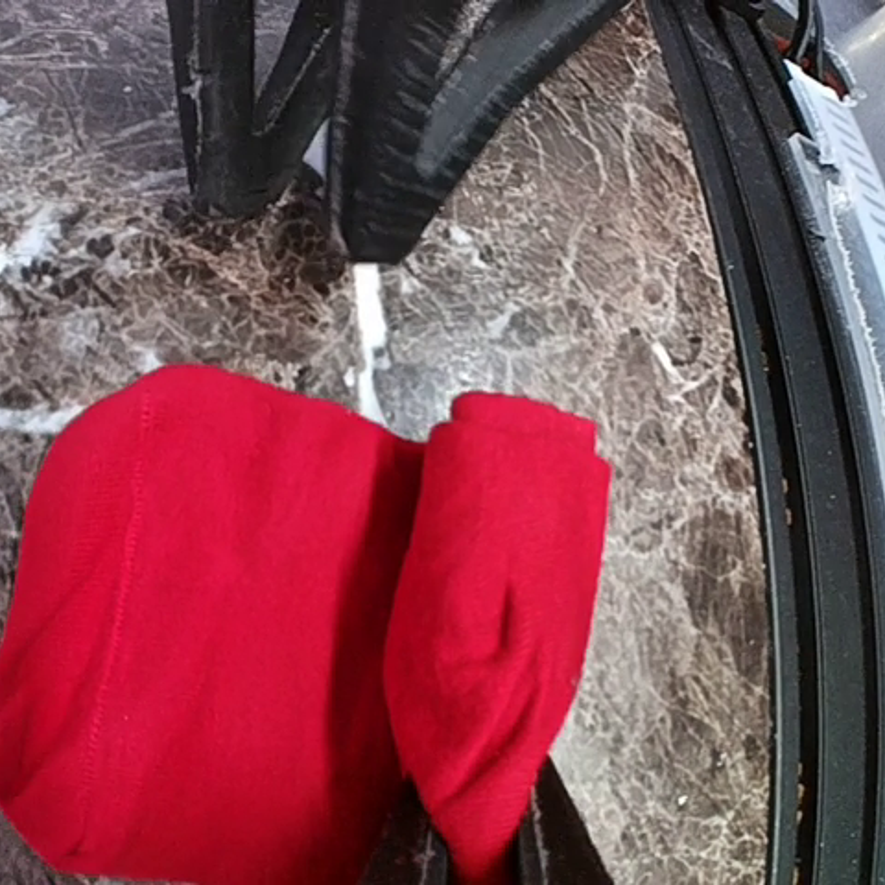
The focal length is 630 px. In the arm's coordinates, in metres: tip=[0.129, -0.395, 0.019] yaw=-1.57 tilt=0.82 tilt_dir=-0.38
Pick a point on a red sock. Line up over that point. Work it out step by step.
Red sock: at (493, 607)
Spot straight below the gripper: (457, 764)
Gap right in the picture ≈ -0.005 m, after correcting for the viewing angle (in raw pixels, the point is right of the landing spot)
Gap up in the picture ≈ 0.026 m
Picture right, in the arm's axes = (cos(yaw), sin(yaw)) = (cos(-1.57), sin(-1.57)) = (0.001, -1.000)
Picture up, in the arm's axes = (-sin(yaw), cos(yaw)) = (1.000, 0.001)
Move = gap right × picture right + gap up × picture up = -0.005 × (0.001, -1.000) + 0.026 × (1.000, 0.001) = (0.026, 0.005) m
Target = tip + move = (0.129, -0.395) + (0.026, 0.005) = (0.155, -0.390) m
Length of the move = √(0.026² + 0.005²) = 0.026 m
Already lined up (within 0.02 m)? 0.026 ≥ 0.02, so no
